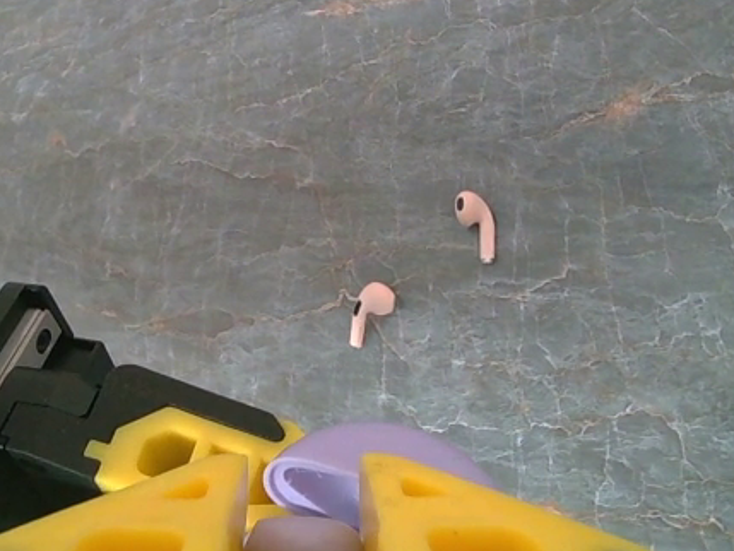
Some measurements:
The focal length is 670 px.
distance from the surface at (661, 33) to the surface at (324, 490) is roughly 0.25m
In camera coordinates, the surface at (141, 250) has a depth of 0.40m.
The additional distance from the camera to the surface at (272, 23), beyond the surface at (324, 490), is 0.26m.
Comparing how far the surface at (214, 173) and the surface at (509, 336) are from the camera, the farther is the surface at (214, 173).
